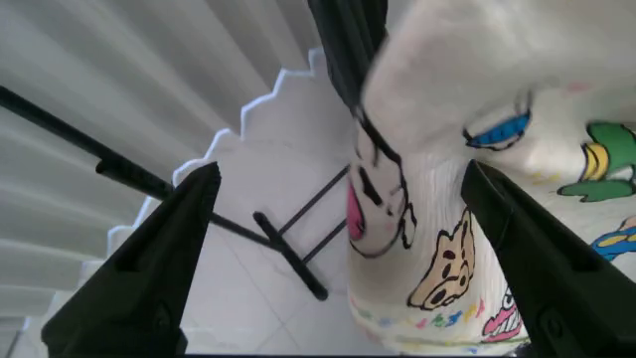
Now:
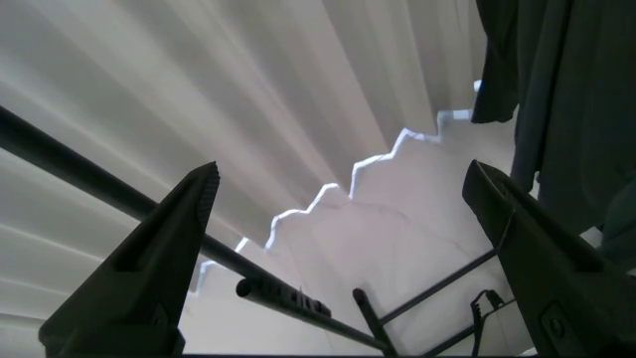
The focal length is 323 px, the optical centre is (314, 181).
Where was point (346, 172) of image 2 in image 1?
[235, 117]
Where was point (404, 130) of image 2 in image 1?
[282, 70]
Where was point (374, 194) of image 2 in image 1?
[262, 131]
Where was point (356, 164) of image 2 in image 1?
[243, 108]
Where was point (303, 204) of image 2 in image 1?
[200, 153]
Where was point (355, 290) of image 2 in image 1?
[255, 213]
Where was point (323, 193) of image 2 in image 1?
[217, 139]
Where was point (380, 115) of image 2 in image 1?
[252, 56]
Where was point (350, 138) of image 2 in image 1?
[229, 82]
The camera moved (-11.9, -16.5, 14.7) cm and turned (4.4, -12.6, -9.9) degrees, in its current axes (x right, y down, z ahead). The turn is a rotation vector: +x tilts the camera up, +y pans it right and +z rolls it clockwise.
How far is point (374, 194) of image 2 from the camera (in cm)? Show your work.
Match in image 1: (262, 131)
Lens distortion: small
With the camera's turn undone = (262, 131) rotated by (-4.4, 12.6, 9.9) degrees = (340, 154)
Parallax in y = 154 - 194 = -40 px
Pixels from centre = 154 - 181 = -27 px
Depth = (focal length * move down - pixels from centre * move ahead) / parallax = (323 * (-16.5) - (-27) * 14.7) / (-40) = (-5329.5 - (-396.9)) / (-40) = -4932.6 / (-40) = 123.3 cm
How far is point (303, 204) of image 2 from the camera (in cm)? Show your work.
Match in image 1: (200, 153)
Lens distortion: small
With the camera's turn undone = (200, 153) rotated by (-4.4, 12.6, 9.9) degrees = (279, 166)
Parallax in y = 166 - 204 = -38 px
Pixels from centre = 166 - 181 = -15 px
Depth = (focal length * move down - pixels from centre * move ahead) / parallax = (323 * (-16.5) - (-15) * 14.7) / (-38) = (-5329.5 - (-220.5)) / (-38) = -5109 / (-38) = 134.4 cm
